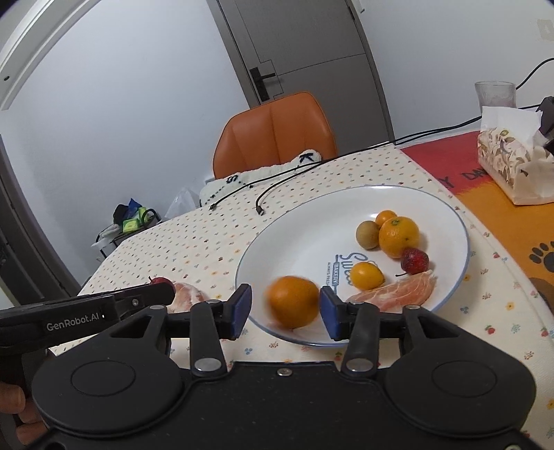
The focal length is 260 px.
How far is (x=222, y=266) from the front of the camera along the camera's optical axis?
329 millimetres

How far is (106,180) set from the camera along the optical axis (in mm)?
1763

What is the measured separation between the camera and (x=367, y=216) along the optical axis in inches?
10.99

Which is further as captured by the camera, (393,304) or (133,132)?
(133,132)

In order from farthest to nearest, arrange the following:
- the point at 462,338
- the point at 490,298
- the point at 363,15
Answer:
the point at 363,15 → the point at 490,298 → the point at 462,338

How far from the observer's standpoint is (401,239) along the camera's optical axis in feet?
0.672

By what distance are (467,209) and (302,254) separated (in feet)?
0.647

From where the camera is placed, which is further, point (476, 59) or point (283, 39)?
point (283, 39)

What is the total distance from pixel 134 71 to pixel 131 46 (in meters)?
0.213

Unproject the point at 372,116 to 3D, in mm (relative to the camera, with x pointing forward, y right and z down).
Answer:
(1575, 594, -768)

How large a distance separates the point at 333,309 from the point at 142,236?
59.3 centimetres

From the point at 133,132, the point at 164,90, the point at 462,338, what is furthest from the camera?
the point at 133,132

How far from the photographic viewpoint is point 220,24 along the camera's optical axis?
4.081 feet

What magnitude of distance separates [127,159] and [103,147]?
26.1 cm

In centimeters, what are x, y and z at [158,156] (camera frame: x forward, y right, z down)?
(170.0, -93.9, -53.2)

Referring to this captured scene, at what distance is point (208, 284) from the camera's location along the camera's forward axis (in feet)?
0.999

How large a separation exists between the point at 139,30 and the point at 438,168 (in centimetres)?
202.7

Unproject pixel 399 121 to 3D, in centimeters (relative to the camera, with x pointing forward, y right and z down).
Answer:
(143.9, 72.8, -68.8)

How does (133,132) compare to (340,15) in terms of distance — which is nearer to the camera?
(340,15)

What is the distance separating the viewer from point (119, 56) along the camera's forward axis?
128.2cm

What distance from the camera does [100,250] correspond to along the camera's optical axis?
5.953ft

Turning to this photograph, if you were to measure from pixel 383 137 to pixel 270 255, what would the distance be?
1686 millimetres

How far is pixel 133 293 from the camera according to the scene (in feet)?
0.445
